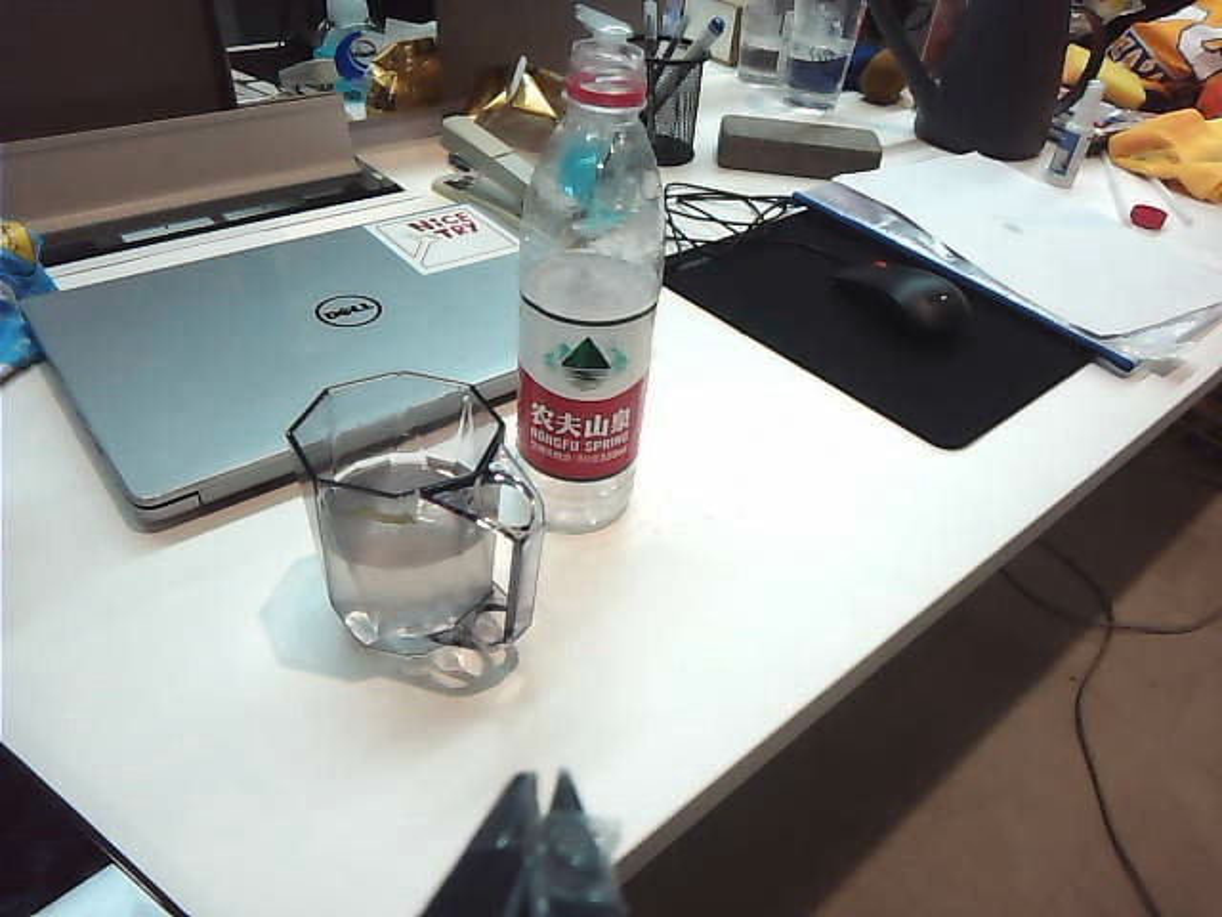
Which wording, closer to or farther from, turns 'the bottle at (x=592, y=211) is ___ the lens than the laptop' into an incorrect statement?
Farther from.
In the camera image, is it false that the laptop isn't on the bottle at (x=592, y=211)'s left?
Yes.
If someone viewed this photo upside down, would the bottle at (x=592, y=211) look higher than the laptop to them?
No.
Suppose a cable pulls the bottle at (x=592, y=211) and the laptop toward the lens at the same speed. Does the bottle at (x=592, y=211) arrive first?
Yes.
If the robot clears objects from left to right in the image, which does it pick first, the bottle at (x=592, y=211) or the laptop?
The laptop.
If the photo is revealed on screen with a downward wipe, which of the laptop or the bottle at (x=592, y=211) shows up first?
The bottle.
